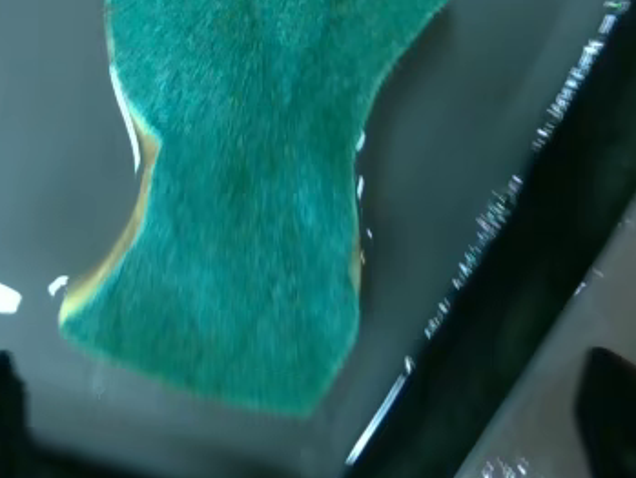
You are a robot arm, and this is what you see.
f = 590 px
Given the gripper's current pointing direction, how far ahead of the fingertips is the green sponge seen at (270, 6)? ~2 in.
